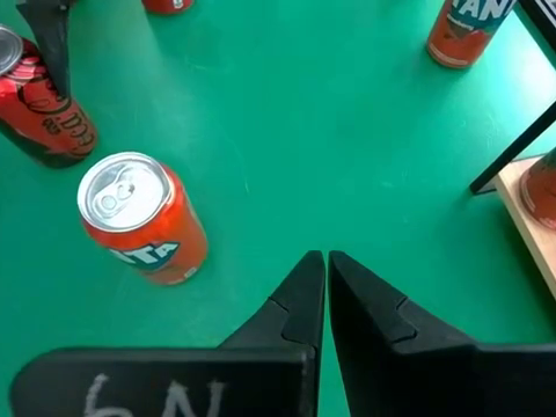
Estimate the distance between the camera and the surface at (x=482, y=268). Tell me briefly.
Answer: It's 339mm away.
The surface at (x=439, y=262) — depth? Tell me briefly.
Answer: 342mm or so.
Check if the surface at (x=51, y=77) is closer to camera than the surface at (x=268, y=166). Return a boolean.
Answer: True
The surface at (x=13, y=49) vs the surface at (x=37, y=249), which is nearer the lens? Tell me briefly.
Answer: The surface at (x=13, y=49) is closer.
Distance of the surface at (x=37, y=249) relative to the surface at (x=308, y=209)? Tell me briefly.
Answer: It comes to 247mm.
Tell me the distance from the viewpoint to the surface at (x=308, y=209). Tell me briefly.
Answer: That's 362mm.
Measure the surface at (x=268, y=166) to the surface at (x=51, y=77), straight line. Tell me briefly.
Answer: The distance is about 194mm.
How far would I have to move to get from the surface at (x=439, y=262) to the surface at (x=13, y=49) in a straight line? Tell me briefly.
Answer: About 383mm.
